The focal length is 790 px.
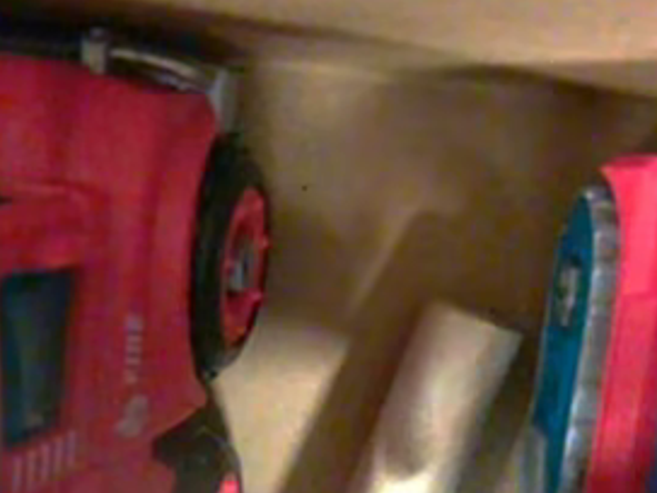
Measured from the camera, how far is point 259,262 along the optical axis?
11.8cm

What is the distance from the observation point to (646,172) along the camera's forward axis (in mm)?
86

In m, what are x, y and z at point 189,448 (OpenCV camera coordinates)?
(-0.020, 0.028, 0.108)

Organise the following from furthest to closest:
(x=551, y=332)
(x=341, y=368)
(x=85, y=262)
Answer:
1. (x=341, y=368)
2. (x=551, y=332)
3. (x=85, y=262)

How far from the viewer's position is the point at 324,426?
0.129 m

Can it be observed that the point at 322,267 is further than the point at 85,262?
Yes

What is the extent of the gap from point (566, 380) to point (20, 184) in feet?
0.220

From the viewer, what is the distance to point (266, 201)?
0.394ft

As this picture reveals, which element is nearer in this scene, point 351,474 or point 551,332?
point 551,332

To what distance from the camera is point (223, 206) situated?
0.100m

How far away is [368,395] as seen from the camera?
0.417 feet

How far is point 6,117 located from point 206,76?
2.8 centimetres

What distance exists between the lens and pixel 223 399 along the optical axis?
130 millimetres

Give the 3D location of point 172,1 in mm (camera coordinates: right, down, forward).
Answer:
(-18, -28, 91)

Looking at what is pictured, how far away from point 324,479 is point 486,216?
2.00 inches

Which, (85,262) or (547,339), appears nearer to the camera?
(85,262)

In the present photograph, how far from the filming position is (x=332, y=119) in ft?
0.407

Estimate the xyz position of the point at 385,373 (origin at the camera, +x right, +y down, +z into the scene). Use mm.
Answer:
(9, 21, 127)

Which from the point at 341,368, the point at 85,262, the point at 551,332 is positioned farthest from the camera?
the point at 341,368

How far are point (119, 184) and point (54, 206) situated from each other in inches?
0.40

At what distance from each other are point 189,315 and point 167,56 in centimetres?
3.2

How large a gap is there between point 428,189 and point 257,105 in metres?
0.030

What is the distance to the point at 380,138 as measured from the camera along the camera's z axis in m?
0.124
